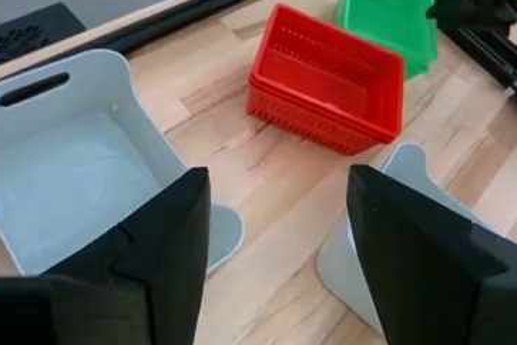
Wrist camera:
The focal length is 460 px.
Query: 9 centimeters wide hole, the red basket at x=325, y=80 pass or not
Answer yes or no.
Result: No
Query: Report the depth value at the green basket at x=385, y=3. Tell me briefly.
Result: From the viewpoint of this photo, the green basket at x=385, y=3 is 62.3 centimeters away.
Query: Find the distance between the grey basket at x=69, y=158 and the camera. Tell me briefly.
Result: The camera sees the grey basket at x=69, y=158 at a depth of 39.6 centimeters.
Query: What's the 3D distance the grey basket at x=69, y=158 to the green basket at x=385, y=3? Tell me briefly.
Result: The distance from the grey basket at x=69, y=158 to the green basket at x=385, y=3 is 45.3 centimeters.
